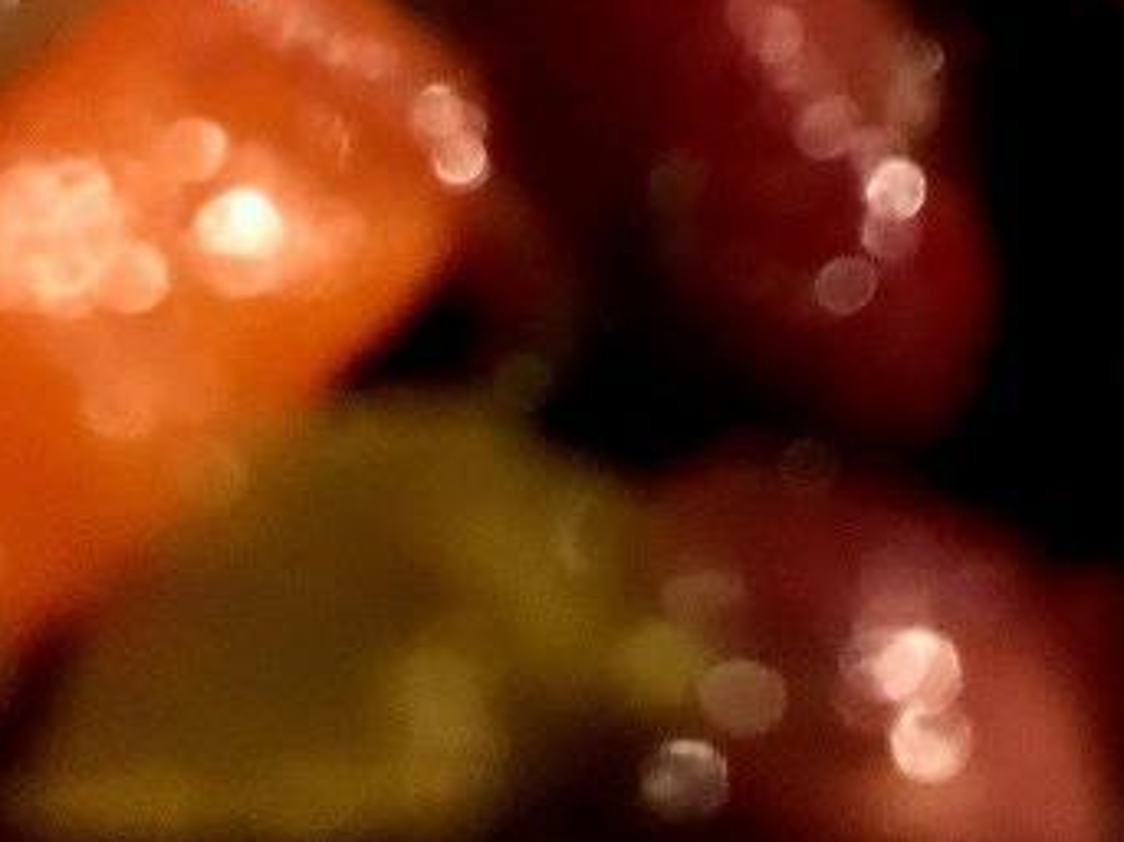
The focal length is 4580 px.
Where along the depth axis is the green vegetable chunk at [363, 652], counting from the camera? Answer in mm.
Roughly 95 mm from the viewpoint.
